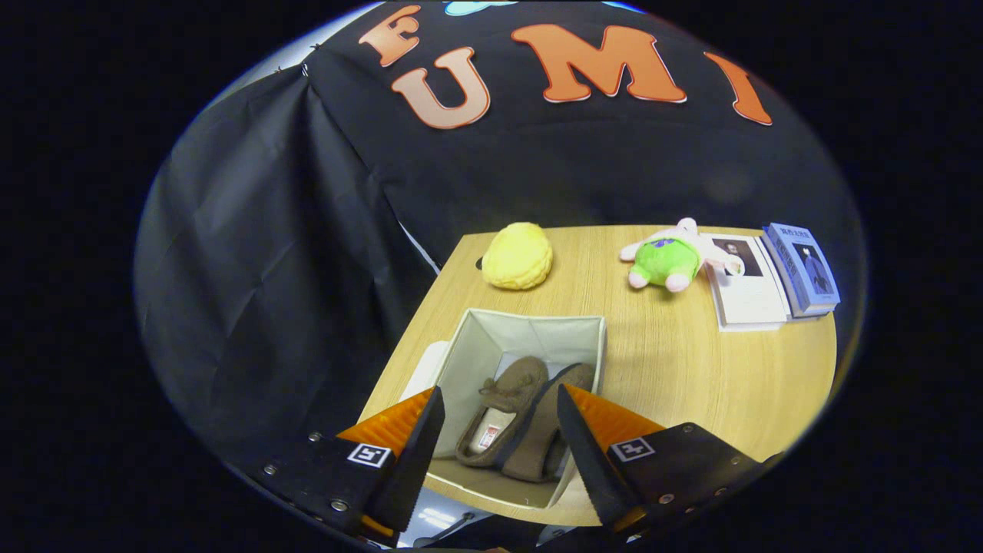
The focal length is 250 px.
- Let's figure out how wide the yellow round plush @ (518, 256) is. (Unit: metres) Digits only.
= 0.146
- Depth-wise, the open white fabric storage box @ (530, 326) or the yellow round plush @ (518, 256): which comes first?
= open white fabric storage box
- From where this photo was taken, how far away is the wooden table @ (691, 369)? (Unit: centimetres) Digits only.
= 28.8
